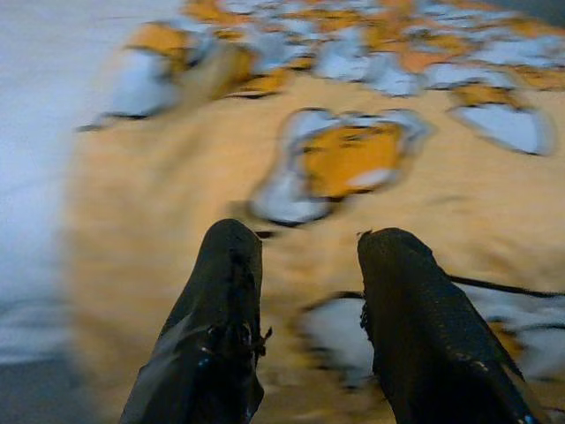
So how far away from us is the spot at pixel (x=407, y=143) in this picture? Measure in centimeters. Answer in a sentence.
The depth of the spot at pixel (x=407, y=143) is 39.9 cm.
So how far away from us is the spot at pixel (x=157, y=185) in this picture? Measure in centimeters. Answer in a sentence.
The depth of the spot at pixel (x=157, y=185) is 29.2 cm.
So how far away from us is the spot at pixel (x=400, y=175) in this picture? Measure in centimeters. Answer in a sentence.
The depth of the spot at pixel (x=400, y=175) is 36.1 cm.
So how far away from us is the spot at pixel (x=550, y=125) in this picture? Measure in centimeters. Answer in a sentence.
The depth of the spot at pixel (x=550, y=125) is 46.4 cm.
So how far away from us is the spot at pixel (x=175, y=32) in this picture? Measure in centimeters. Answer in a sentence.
The depth of the spot at pixel (x=175, y=32) is 38.6 cm.
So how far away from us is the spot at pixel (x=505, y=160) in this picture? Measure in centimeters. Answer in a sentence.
The depth of the spot at pixel (x=505, y=160) is 40.4 cm.
